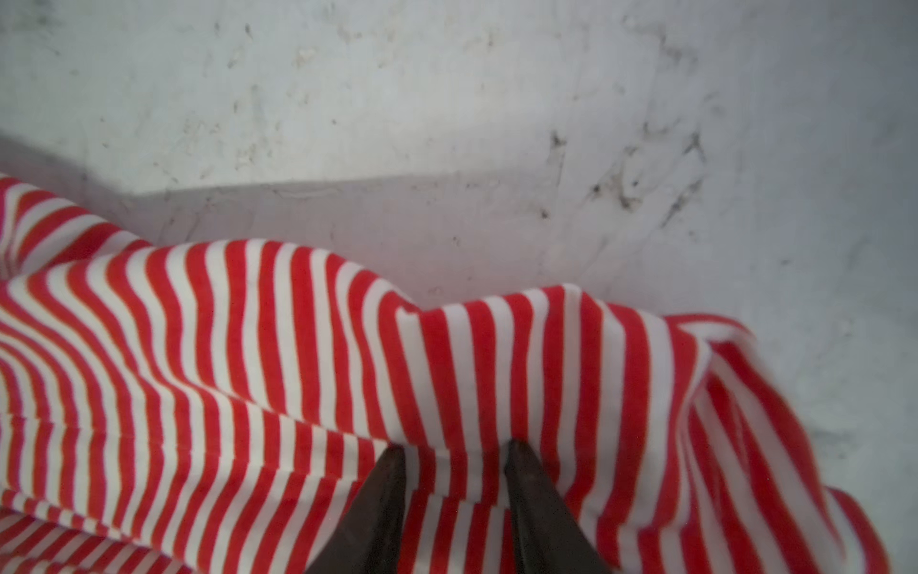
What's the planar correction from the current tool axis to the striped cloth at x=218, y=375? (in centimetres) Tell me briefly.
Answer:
Move the gripper 6.6 centimeters left and 2.3 centimeters up.
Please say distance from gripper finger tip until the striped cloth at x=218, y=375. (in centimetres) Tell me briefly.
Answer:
About 7.0 centimeters from the striped cloth at x=218, y=375.
